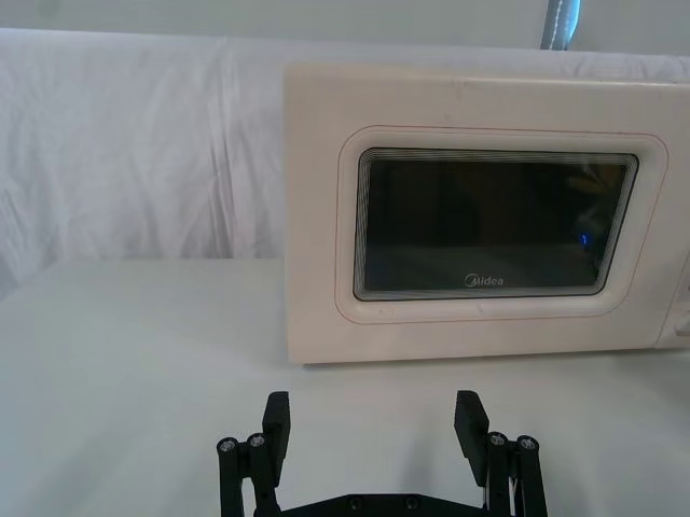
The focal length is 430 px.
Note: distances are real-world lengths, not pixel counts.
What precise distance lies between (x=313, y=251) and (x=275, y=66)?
39.9cm

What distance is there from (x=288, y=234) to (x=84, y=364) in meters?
0.247

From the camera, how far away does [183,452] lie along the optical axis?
30.6cm

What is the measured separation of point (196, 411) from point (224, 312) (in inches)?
6.28

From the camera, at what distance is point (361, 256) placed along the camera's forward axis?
1.120 feet

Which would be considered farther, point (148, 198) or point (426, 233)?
point (148, 198)

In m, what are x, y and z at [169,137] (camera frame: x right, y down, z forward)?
(-0.262, -0.179, 0.625)

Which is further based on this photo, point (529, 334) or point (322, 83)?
point (529, 334)

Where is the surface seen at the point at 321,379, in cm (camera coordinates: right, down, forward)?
(-2.3, 10.8, 38.1)

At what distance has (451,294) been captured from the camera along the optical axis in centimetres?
37.0

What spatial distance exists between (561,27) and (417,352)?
80.8cm

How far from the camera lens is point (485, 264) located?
1.193 ft

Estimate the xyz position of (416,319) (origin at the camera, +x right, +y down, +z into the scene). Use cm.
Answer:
(5.9, 5.2, 36.6)

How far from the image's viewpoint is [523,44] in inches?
33.71

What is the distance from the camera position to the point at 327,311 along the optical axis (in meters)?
0.352

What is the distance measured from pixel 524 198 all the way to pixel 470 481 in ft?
0.708

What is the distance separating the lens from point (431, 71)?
29.1 cm

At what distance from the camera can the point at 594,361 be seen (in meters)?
0.408

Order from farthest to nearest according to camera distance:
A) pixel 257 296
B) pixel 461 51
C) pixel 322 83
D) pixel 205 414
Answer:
pixel 461 51
pixel 257 296
pixel 205 414
pixel 322 83

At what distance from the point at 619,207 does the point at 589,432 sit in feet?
0.609

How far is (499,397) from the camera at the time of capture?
359 mm

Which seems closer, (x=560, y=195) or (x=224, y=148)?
(x=560, y=195)

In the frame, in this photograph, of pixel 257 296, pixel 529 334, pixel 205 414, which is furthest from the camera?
pixel 257 296
